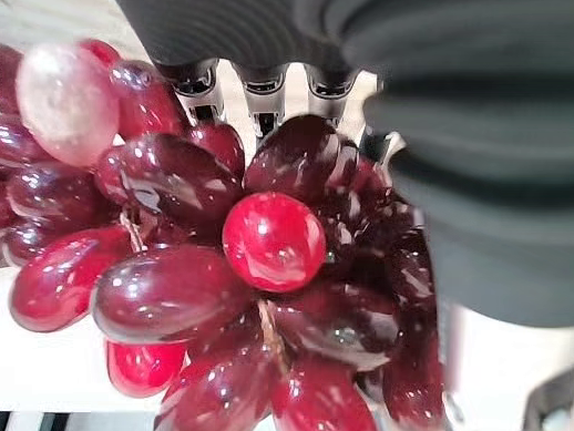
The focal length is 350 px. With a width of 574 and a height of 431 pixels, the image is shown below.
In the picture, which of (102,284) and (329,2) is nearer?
(329,2)

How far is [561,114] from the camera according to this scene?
0.04 m

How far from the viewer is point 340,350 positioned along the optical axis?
0.284 feet

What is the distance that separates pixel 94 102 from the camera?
4.22 inches

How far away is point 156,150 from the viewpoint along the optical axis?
0.312ft

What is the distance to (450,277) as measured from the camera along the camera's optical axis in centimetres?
6.3

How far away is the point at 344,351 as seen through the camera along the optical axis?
0.284ft

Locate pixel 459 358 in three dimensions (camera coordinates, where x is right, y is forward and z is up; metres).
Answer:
(0.035, 0.068, -0.029)

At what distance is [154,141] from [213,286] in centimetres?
4.3

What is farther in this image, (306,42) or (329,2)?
(306,42)

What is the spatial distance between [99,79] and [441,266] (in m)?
0.11

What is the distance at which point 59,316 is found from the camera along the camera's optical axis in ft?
0.34

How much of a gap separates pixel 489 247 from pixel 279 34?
0.06m

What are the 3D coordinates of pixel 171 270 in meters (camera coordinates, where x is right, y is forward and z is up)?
(-0.028, 0.084, -0.014)

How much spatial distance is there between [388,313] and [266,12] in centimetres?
7.5

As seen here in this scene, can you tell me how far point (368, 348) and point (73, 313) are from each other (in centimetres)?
8.8

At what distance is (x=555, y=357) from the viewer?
0.06 meters

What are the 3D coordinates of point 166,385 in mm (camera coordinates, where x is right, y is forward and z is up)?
(-36, 100, -50)

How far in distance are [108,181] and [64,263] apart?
0.094ft

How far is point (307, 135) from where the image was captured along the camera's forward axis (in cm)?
10.7

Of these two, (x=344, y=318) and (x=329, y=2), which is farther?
(x=344, y=318)
